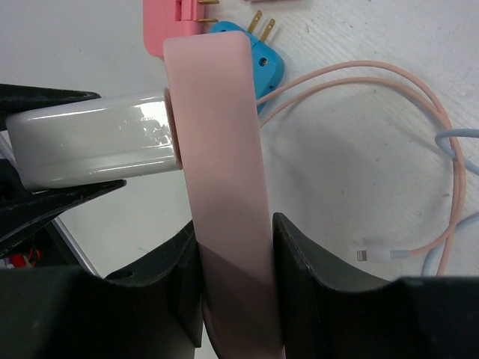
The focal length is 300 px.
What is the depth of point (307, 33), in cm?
20.1
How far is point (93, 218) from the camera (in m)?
0.34
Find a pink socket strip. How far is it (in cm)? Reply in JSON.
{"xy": [208, 66], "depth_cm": 9.3}
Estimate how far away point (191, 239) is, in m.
0.10
